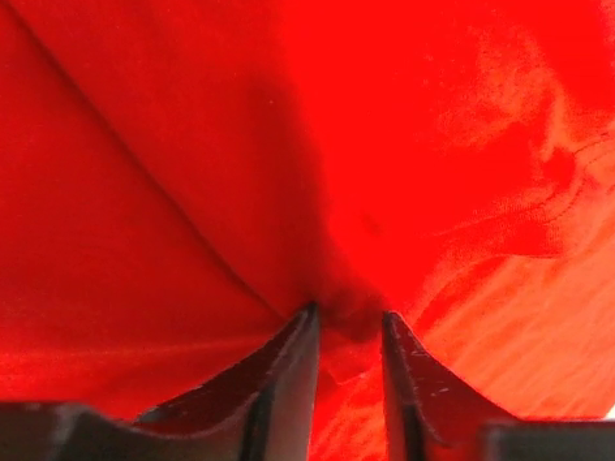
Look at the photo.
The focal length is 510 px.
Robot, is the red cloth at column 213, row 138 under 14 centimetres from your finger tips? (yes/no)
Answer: Yes
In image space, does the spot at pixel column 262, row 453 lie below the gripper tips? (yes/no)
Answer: Yes
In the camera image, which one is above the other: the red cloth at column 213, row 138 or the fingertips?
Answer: The red cloth at column 213, row 138
